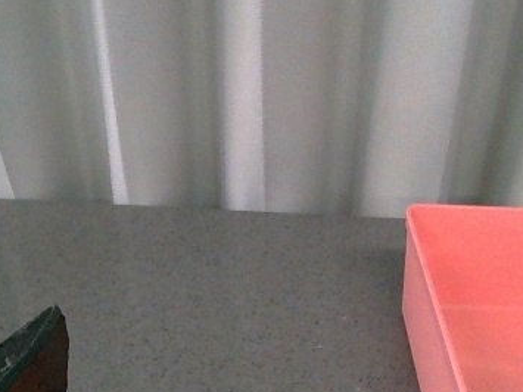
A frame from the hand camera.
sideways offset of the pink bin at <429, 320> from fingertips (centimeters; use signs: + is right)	11.4
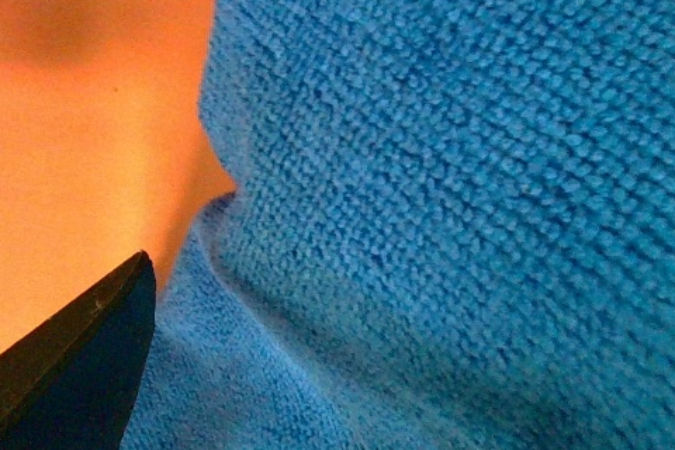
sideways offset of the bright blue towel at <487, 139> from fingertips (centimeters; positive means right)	1.1
